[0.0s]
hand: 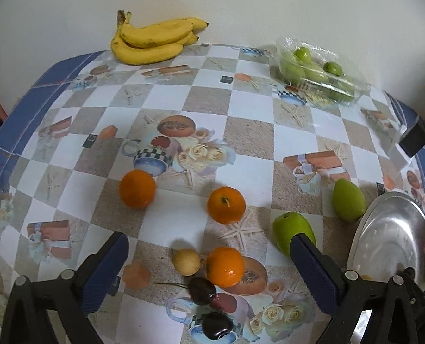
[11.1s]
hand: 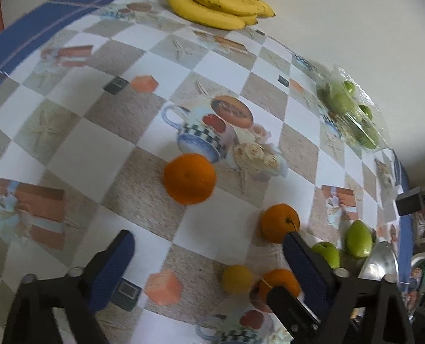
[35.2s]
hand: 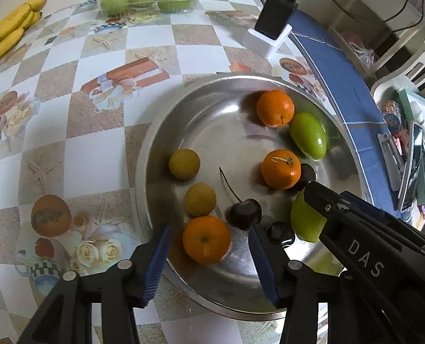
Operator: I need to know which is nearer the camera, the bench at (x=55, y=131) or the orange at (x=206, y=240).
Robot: the orange
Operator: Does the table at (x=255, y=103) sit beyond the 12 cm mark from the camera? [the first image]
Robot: yes
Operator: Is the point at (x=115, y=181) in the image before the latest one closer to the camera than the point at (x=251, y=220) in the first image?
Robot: yes
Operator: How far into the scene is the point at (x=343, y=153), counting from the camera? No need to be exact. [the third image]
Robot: 19 cm
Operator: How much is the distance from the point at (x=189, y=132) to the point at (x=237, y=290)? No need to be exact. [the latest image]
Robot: 14 cm
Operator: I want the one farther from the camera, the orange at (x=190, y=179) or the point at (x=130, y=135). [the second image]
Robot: the point at (x=130, y=135)
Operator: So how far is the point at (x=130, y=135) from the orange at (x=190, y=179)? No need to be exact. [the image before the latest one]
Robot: 8 cm
